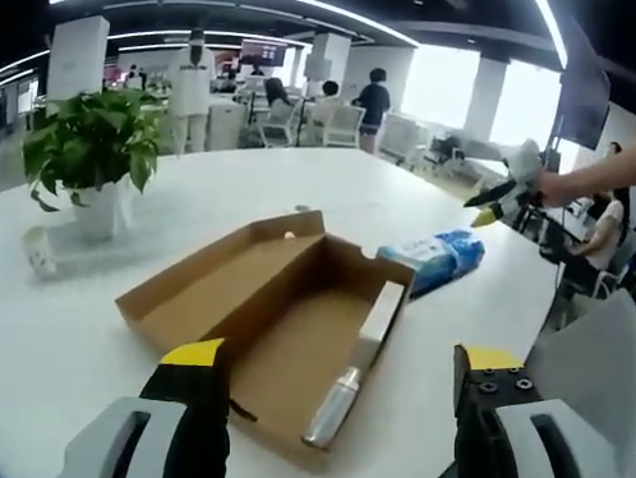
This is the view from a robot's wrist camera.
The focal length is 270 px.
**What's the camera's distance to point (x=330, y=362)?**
roughly 32.3 centimeters

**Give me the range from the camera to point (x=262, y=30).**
roughly 510.0 centimeters

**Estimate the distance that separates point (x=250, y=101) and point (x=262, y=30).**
roughly 392.2 centimeters

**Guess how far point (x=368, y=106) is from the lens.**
roughly 341.1 centimeters

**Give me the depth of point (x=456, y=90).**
roughly 439.3 centimeters

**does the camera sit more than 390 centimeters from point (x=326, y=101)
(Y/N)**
N

